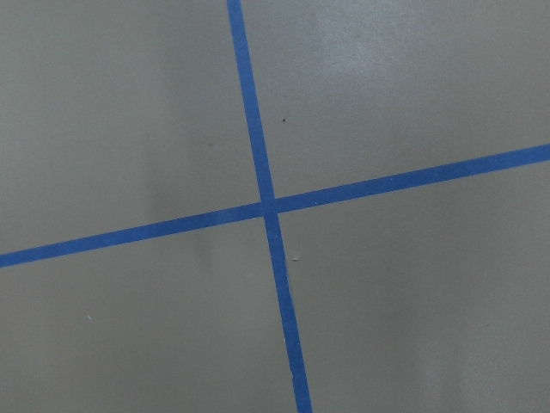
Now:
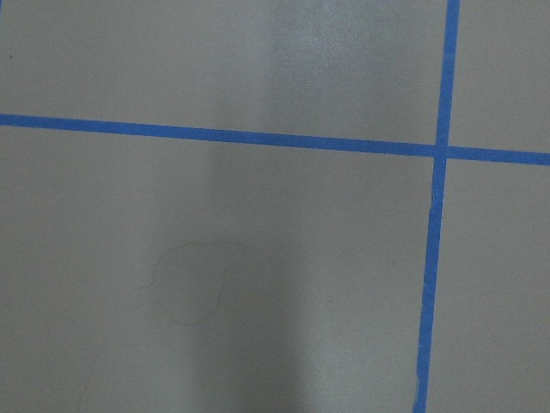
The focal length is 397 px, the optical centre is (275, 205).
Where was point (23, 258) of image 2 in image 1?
[376, 374]
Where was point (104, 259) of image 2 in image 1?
[492, 349]
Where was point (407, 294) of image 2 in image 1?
out of view
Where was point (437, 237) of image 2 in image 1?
out of view
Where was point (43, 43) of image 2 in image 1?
[318, 92]
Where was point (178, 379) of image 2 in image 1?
out of view
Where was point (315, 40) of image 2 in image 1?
out of view
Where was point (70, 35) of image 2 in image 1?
[351, 71]
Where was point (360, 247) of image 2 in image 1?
out of view
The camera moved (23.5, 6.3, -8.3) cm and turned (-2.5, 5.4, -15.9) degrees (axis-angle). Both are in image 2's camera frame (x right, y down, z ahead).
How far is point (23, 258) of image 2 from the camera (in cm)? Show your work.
Same point in image 1: (376, 374)
Lens distortion: small
With the camera's turn undone = (376, 374) rotated by (2.5, -5.4, 15.9) degrees = (290, 367)
Disparity in x = 290 - 23 = 267 px
Pixels from centre = 290 - 275 = 15 px
Depth = (focal length · move right - pixels from centre · move ahead) / disparity = (397 · 23.5 - 15 · (-8.3)) / 267 = (9329.5 - (-124.5)) / 267 = 9454 / 267 = 35.4 cm
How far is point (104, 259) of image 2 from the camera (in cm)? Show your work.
Same point in image 1: (492, 349)
Lens distortion: small
With the camera's turn undone = (492, 349) rotated by (2.5, -5.4, 15.9) degrees = (401, 370)
Disparity in x = 401 - 104 = 297 px
Pixels from centre = 401 - 275 = 126 px
Depth = (focal length · move right - pixels from centre · move ahead) / disparity = (397 · 23.5 - 126 · (-8.3)) / 297 = (9329.5 - (-1045.8)) / 297 = 10375.3 / 297 = 34.9 cm
